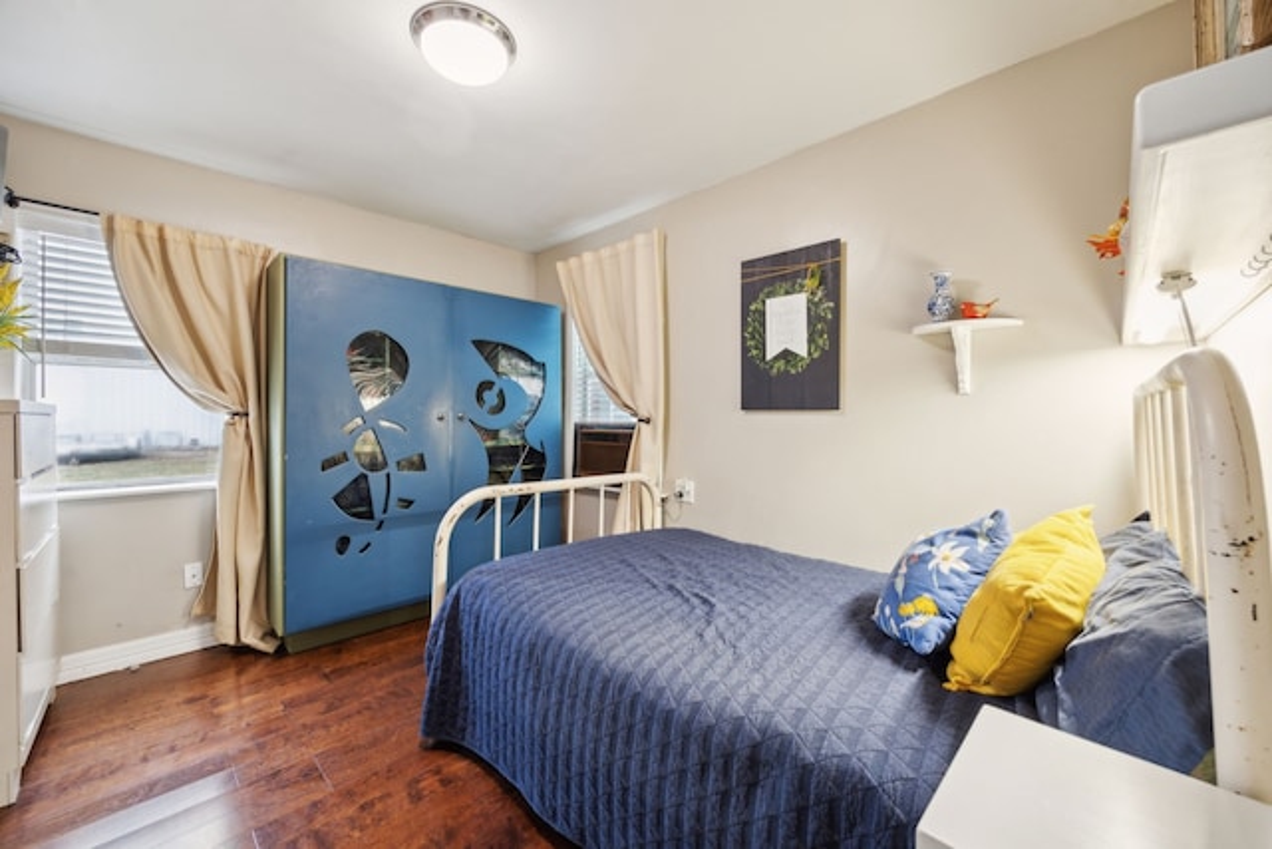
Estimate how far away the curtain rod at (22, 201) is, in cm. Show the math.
Edge pixels: (4, 191), (97, 216)
Physical size ~ 37.4 cm
Size in the image = sqrt((97 - 4)**2 + (216 - 191)**2) = 96 px
Focal length ~ 510 px
Distance from the camera = focal length * physical size / size in the image = 510 * 37.4 / 96 = 198.7 cm
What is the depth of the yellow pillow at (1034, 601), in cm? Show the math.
Edge pixels: (1090, 506), (963, 691)
Physical size ~ 40.8 cm
Size in the image = sqrt((1090 - 963)**2 + (691 - 506)**2) = 224 px
Distance from the camera = focal length * physical size / size in the image = 510 * 40.8 / 224 = 92.9 cm
